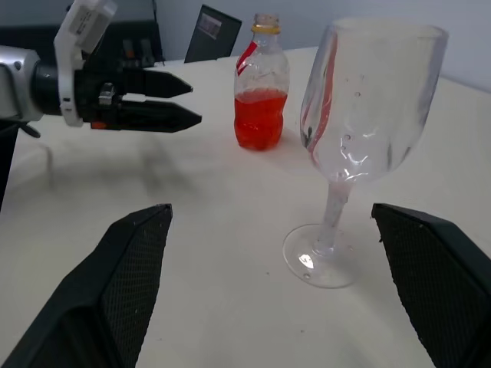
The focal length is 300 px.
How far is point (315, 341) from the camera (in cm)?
20.0
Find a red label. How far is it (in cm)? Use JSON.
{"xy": [253, 46], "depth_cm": 34.4}
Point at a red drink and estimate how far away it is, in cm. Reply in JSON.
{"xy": [259, 106], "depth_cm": 36.1}
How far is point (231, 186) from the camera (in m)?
0.333
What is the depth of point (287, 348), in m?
0.195
